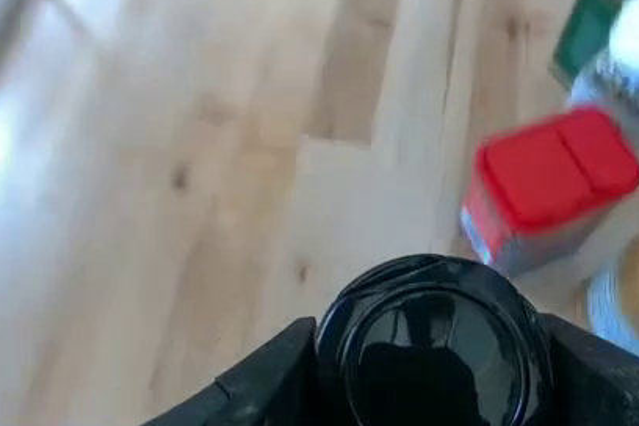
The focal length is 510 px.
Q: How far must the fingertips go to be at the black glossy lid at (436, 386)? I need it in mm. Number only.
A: 23
